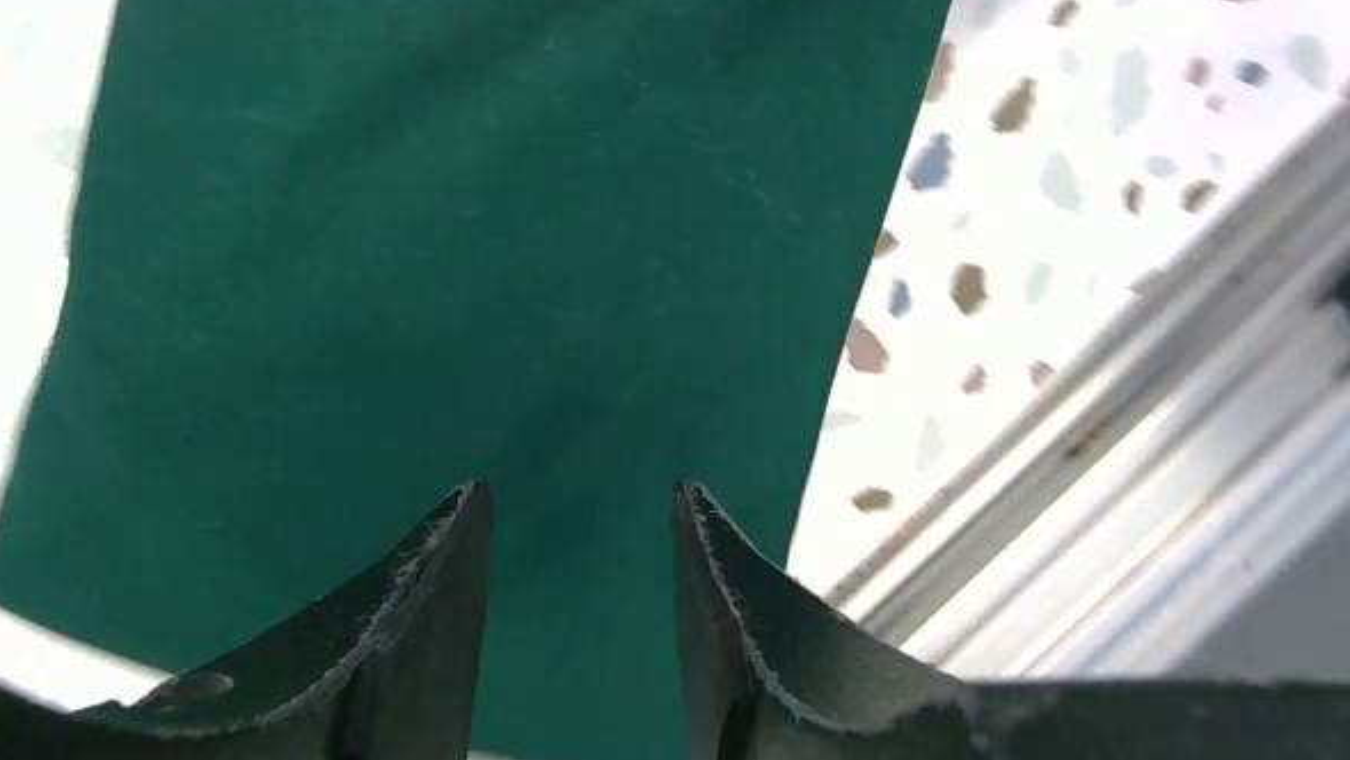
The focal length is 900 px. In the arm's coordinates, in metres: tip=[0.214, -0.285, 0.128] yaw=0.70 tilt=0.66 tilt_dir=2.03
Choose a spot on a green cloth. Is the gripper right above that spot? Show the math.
Green cloth: pixel (497, 143)
Spot straight below the gripper: (526, 356)
Gap right in the image ≈ -0.006 m
Gap up in the image ≈ 0.059 m
Image right, in the arm's axes = (cos(yaw), sin(yaw)) = (cos(0.70), sin(0.70)) = (0.765, 0.644)
Image up, in the arm's axes = (-sin(yaw), cos(yaw)) = (-0.644, 0.765)
Move = gap right × image right + gap up × image up = -0.006 × (0.765, 0.644) + 0.059 × (-0.644, 0.765) = (-0.043, 0.041) m
New position = tip + move = (0.214, -0.285) + (-0.043, 0.041) = (0.171, -0.244) m
Distance to move = √((-0.043)² + 0.041²) = 0.059 m
Lined up (within 0.02 m)? 0.059 ≥ 0.02, so no
